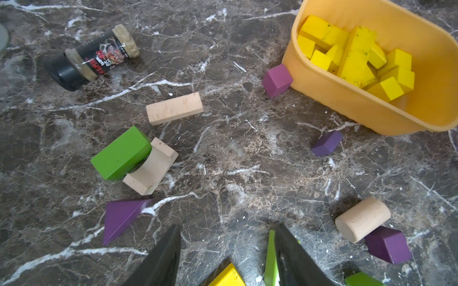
if the hand moves 5.3 cm straight ahead, does it still fall short of the orange-yellow tub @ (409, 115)
Answer yes or no.
Answer: yes
In the direction the fingers point, how far is the scuffed yellow building block @ (387, 90) ahead of the jaws? Use a full sentence.
Answer: To be level with the scuffed yellow building block @ (387, 90), the gripper must still advance 18.5 cm.
Is the scuffed yellow building block @ (387, 90) leftward or rightward of the gripper? Use a full sentence.
Answer: From the hand's current position, the scuffed yellow building block @ (387, 90) is to the right.
Find the gripper displacement, left-right and up-down in the camera view, that aligns it with the orange-yellow tub. Use a full sentence.
Answer: The end effector points straight at the orange-yellow tub after shifting 22.2 cm to the right and 2.7 cm up.
Sideways, where's the lime-green wooden block @ (129, 149) compared to the fingertips? Use a full sentence.
Answer: The sideways correction needed to align the end effector with the lime-green wooden block @ (129, 149) is 11.6 cm to the left.
